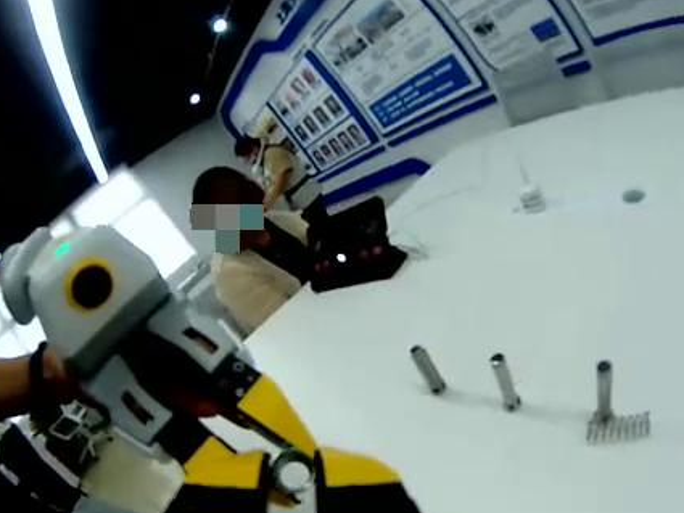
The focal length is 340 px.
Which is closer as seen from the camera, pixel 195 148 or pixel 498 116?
pixel 498 116

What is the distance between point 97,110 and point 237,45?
1.71 m

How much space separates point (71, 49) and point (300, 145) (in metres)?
2.63

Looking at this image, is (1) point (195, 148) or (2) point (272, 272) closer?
(2) point (272, 272)

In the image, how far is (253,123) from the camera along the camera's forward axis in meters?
3.95

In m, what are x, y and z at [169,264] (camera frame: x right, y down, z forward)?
(-2.221, 0.070, 3.987)

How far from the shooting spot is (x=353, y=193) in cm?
369.5

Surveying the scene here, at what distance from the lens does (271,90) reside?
331.4 cm

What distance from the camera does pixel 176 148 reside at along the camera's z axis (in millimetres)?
4120

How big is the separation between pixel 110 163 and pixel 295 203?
307.4 cm

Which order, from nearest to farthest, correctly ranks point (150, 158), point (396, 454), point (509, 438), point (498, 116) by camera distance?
point (509, 438) < point (396, 454) < point (498, 116) < point (150, 158)

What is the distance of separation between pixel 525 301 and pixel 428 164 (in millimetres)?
2601

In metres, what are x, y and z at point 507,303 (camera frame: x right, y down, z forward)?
(0.189, 0.047, 0.348)

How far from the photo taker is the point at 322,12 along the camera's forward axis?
7.280 feet

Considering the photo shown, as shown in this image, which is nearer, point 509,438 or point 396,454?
point 509,438

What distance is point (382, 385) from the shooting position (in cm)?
35.5

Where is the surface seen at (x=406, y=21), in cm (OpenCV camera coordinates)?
(50.3, -162.9, 190.5)

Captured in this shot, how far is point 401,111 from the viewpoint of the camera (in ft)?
8.33

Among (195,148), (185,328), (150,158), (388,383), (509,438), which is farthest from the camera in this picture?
(195,148)

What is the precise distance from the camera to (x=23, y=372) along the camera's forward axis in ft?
0.61

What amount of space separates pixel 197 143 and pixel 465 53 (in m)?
3.74

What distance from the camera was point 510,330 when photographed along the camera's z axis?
1.015ft

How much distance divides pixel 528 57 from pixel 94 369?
214.9 centimetres
